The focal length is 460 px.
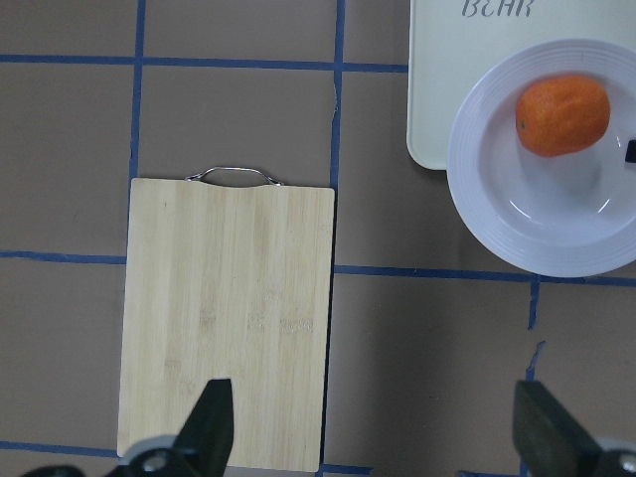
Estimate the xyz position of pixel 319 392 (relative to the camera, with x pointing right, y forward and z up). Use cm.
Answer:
(-0.3, 54.8, -18.4)

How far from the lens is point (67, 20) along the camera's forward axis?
0.561 m

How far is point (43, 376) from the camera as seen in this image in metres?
0.570

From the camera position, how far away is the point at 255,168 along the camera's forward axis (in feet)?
1.814

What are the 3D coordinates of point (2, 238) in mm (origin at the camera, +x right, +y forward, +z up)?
(-398, 570, 0)

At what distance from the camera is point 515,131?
464mm

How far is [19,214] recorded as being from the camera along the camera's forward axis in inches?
22.37

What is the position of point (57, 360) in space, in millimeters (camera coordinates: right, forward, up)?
(-329, 569, -152)

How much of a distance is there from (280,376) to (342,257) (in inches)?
6.27

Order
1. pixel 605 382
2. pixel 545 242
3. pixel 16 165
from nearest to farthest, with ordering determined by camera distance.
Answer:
pixel 545 242 < pixel 605 382 < pixel 16 165

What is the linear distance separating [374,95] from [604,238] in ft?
0.953

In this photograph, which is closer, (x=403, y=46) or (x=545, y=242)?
(x=545, y=242)

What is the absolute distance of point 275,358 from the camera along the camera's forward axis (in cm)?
54.9

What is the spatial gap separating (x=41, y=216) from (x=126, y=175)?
0.120 m

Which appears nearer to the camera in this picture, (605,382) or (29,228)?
(605,382)

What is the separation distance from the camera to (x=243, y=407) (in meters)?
0.552

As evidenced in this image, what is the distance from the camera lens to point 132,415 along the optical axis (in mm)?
560

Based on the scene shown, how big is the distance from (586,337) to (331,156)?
365 millimetres

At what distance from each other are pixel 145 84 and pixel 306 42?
0.662 feet

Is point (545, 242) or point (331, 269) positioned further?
point (331, 269)

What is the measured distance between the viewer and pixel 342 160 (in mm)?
548

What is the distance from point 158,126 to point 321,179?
0.208 m

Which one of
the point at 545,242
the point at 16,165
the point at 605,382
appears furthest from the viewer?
the point at 16,165
